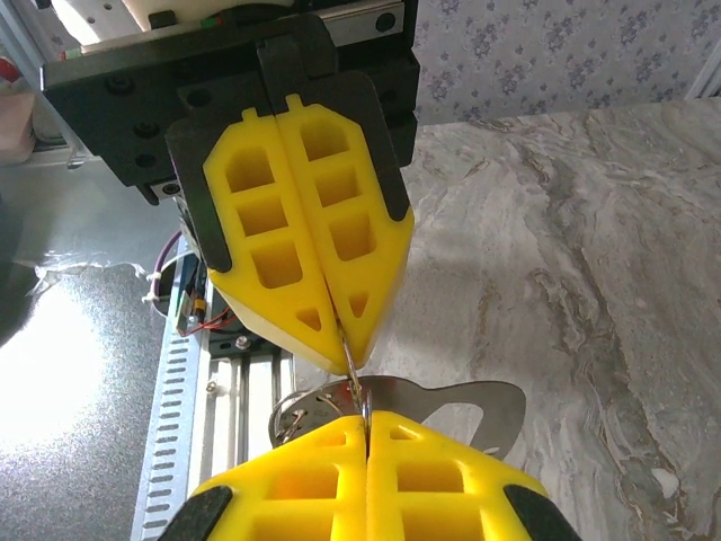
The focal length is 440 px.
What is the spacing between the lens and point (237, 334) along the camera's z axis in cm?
43.3

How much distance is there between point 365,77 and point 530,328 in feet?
1.262

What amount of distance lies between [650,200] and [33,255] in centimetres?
75.9

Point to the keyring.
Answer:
(295,418)

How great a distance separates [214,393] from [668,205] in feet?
1.881

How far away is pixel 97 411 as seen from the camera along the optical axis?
396mm

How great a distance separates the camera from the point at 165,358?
42.9 cm

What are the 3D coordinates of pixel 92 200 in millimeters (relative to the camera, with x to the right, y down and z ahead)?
(-354, -93, 575)

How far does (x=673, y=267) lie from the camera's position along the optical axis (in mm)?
483

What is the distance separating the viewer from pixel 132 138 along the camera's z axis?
12.1cm

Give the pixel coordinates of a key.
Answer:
(456, 404)

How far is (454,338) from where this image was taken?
435 millimetres

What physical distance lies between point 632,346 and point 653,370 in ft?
0.089

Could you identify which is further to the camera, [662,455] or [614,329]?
[614,329]

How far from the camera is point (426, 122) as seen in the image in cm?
73.1

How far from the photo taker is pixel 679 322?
1.438 ft

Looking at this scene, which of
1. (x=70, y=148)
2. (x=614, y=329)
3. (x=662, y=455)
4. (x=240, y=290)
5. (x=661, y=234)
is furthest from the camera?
(x=70, y=148)

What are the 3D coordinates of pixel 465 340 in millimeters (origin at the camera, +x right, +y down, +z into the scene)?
(102, 69, 433)
